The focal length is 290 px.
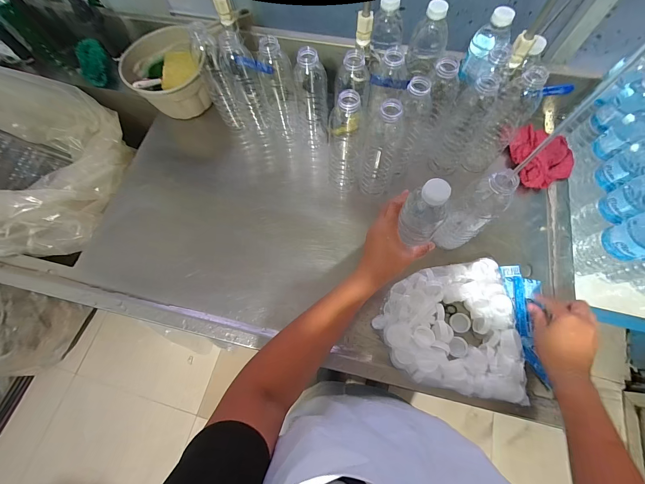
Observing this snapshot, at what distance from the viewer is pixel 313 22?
0.675 meters

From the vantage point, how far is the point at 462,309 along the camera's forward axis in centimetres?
49.7

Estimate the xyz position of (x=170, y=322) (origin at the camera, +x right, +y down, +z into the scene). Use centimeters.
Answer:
(-26.8, 14.1, 50.5)

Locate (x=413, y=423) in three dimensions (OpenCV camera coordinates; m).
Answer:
(0.106, 0.212, 0.335)

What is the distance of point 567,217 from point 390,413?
19.52 inches

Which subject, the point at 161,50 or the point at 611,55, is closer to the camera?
the point at 611,55

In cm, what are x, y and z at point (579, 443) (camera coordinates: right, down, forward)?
(31.1, 24.3, 34.7)

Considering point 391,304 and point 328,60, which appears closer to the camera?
point 391,304

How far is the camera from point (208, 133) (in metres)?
0.674

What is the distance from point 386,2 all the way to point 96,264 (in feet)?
2.333

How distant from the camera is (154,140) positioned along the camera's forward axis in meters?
0.634

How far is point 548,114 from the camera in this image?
2.036ft

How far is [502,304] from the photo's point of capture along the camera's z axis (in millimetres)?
457

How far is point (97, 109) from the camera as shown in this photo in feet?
2.241

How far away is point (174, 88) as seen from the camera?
1.927 ft

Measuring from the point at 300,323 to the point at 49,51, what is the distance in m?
0.944

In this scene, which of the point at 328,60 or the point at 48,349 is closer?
the point at 328,60

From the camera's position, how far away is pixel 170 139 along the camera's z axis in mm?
651

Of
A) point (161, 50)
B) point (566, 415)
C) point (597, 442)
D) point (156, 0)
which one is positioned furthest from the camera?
point (156, 0)

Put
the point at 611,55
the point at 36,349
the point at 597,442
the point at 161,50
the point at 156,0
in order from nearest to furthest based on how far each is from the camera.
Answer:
1. the point at 597,442
2. the point at 611,55
3. the point at 161,50
4. the point at 156,0
5. the point at 36,349

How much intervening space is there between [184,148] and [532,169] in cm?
72.9

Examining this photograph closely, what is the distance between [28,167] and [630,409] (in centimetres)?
220.8

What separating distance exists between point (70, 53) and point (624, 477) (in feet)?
4.102
